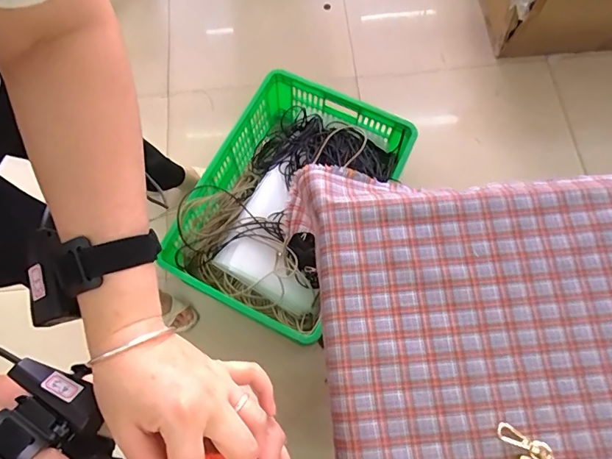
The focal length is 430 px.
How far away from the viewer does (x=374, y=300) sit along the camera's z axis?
387 mm

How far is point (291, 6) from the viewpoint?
1686mm

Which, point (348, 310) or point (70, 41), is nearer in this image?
point (70, 41)

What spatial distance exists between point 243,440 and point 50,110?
245 mm

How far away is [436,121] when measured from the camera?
1509 millimetres

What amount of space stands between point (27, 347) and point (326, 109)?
3.180 ft

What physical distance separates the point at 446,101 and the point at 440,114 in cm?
4.2

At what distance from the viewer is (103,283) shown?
0.910 ft

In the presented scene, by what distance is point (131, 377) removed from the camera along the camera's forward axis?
259mm

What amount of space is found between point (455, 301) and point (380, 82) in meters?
1.412

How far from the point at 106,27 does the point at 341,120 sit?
101.7 centimetres

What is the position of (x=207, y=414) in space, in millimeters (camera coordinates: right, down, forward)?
(-61, 114, 263)

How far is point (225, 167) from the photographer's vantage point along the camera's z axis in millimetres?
1163

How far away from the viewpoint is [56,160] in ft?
0.912

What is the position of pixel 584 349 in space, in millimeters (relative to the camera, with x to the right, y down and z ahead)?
(236, 102, 384)

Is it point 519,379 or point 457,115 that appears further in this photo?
point 457,115

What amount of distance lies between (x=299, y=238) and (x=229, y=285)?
0.708 ft

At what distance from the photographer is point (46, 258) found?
0.306 meters

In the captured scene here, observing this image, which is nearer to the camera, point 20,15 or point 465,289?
point 20,15

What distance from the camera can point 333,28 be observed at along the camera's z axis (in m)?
1.589

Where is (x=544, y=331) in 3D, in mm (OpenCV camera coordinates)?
(204, 88, 387)

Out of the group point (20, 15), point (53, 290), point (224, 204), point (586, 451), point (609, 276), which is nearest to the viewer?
point (20, 15)

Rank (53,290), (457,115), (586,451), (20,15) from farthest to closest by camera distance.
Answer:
(457,115), (586,451), (53,290), (20,15)
